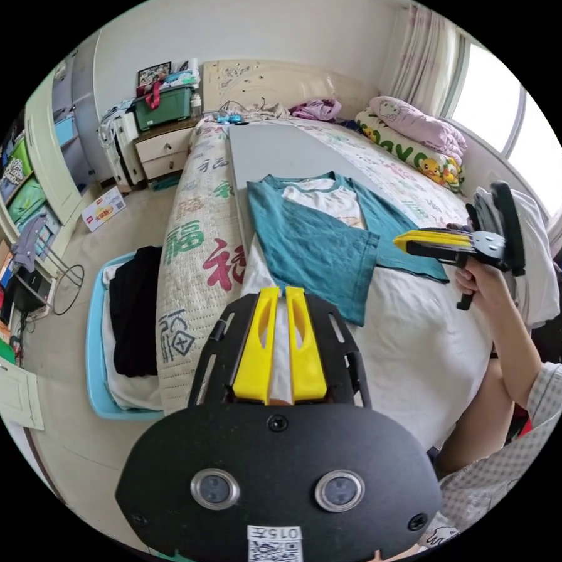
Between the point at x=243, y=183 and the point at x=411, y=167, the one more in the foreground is the point at x=243, y=183.
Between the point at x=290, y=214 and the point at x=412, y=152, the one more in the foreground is the point at x=290, y=214.
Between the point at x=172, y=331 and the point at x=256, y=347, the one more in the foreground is the point at x=256, y=347.
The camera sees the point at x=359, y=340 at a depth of 20.8 cm.
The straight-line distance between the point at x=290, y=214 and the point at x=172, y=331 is 28.2 cm.
